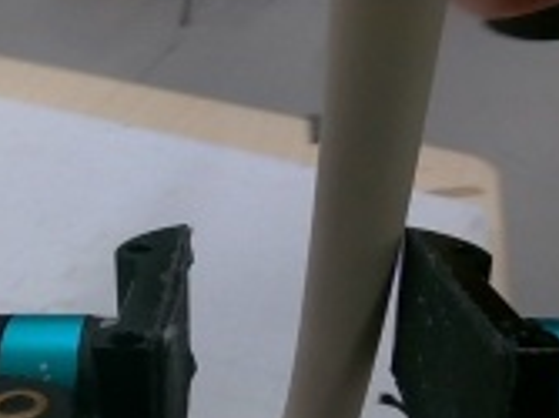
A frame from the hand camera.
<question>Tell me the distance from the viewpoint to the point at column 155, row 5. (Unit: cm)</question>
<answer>Roughly 261.6 cm from the viewpoint.</answer>
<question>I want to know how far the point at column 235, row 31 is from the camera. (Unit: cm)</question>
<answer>It's 249.5 cm away.</answer>
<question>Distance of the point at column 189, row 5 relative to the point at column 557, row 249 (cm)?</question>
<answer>They're about 160.8 cm apart.</answer>
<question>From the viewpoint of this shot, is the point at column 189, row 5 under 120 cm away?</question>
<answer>No.</answer>
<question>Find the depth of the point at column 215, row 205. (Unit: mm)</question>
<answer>About 441 mm from the camera.</answer>
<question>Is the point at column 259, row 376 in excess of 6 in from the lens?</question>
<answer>Yes.</answer>
